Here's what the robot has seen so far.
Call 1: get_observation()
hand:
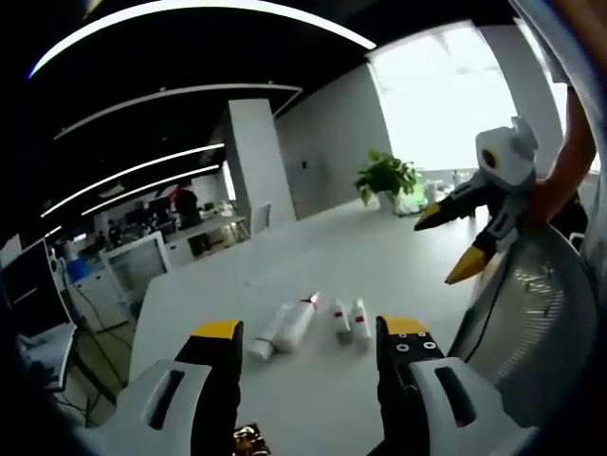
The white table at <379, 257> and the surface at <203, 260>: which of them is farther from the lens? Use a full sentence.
Of the white table at <379, 257> and the surface at <203, 260>, the one sitting further away is the surface at <203, 260>.

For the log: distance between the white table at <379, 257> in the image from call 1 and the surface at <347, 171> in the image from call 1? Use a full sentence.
The straight-line distance between the white table at <379, 257> in the image from call 1 and the surface at <347, 171> in the image from call 1 is 8.5 ft.

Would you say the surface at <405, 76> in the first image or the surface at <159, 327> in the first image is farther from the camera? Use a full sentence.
As for the surface at <405, 76> in the first image and the surface at <159, 327> in the first image, the farther away is the surface at <405, 76> in the first image.

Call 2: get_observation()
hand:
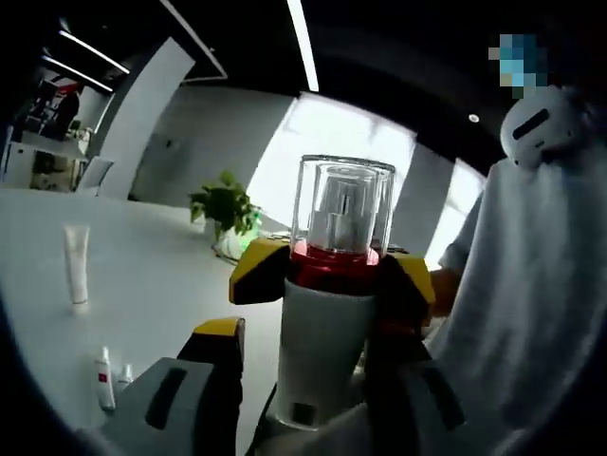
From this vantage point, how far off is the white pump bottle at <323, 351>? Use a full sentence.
The depth of the white pump bottle at <323, 351> is 0.2 ft.

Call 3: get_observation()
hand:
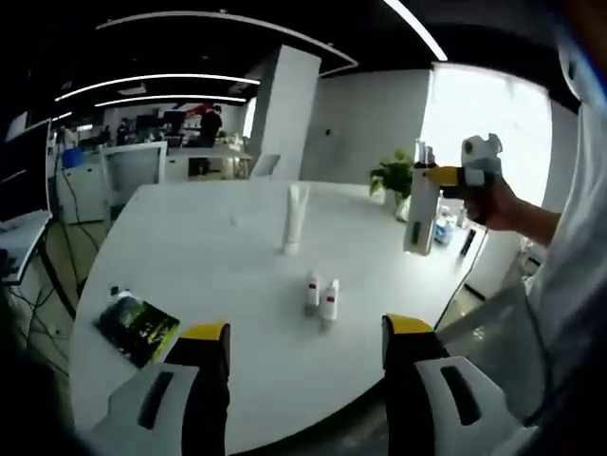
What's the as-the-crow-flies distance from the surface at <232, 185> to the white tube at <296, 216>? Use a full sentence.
The straight-line distance between the surface at <232, 185> and the white tube at <296, 216> is 2.3 ft.

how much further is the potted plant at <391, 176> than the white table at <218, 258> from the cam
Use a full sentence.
The potted plant at <391, 176> is farther from the camera than the white table at <218, 258> by 1.9 ft.

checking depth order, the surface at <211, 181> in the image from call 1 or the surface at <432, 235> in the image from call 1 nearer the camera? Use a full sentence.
The surface at <211, 181> in the image from call 1 and the surface at <432, 235> in the image from call 1 differ in depth, and the closer of them is the surface at <432, 235> in the image from call 1.

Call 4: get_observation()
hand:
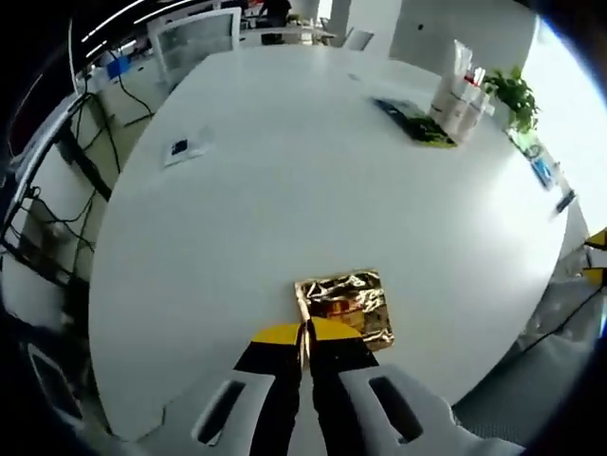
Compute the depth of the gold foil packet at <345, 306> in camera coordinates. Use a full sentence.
The depth of the gold foil packet at <345, 306> is 0.4 ft.

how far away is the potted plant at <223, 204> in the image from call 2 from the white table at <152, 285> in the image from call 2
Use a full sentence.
Measured in 3D, the distance from the white table at <152, 285> in the image from call 2 to the potted plant at <223, 204> in the image from call 2 is 1.9 ft.

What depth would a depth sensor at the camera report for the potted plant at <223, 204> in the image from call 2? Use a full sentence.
The distance between the lens and the potted plant at <223, 204> in the image from call 2 is 3.0 ft.

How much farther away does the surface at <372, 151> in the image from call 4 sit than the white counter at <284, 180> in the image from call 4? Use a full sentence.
The surface at <372, 151> in the image from call 4 sits deeper in the scene than the white counter at <284, 180> in the image from call 4, by 0.1 ft.

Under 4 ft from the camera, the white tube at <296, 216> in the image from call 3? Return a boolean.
true

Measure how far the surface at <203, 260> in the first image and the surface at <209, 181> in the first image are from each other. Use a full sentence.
A string stretched from the surface at <203, 260> in the first image to the surface at <209, 181> in the first image would measure 16.7 ft.

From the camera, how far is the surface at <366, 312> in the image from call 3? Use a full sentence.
As far as I can tell, the surface at <366, 312> in the image from call 3 is 1.2 ft from the camera.

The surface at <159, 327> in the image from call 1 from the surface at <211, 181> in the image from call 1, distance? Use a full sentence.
The distance from the surface at <159, 327> in the image from call 1 to the surface at <211, 181> in the image from call 1 is 18.7 ft.

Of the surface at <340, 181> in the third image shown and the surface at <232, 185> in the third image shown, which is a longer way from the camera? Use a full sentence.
Seen from the camera, of the surface at <340, 181> in the third image shown and the surface at <232, 185> in the third image shown the further one is the surface at <340, 181> in the third image shown.

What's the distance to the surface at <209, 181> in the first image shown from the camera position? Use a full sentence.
As far as I can tell, the surface at <209, 181> in the first image shown is 17.3 ft from the camera.

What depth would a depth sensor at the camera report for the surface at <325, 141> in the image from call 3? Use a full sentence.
The z-distance from the camera to the surface at <325, 141> in the image from call 3 is 11.2 ft.

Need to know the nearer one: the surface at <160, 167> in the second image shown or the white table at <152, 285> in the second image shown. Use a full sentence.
The nearer to the camera, of the surface at <160, 167> in the second image shown and the white table at <152, 285> in the second image shown, is the white table at <152, 285> in the second image shown.

